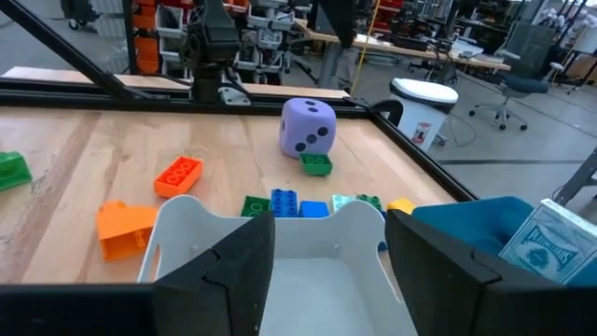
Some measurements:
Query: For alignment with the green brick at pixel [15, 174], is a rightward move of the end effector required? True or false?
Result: false
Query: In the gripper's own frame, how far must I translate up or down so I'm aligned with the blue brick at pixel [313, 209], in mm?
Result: down 110 mm
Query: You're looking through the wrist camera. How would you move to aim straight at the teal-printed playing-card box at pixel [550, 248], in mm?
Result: right 266 mm and down 142 mm
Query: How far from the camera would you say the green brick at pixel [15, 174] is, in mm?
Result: 334 mm
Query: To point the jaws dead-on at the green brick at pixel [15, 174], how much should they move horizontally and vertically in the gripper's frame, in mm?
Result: left 329 mm and down 66 mm
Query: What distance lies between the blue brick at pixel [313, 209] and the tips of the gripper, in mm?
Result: 241 mm
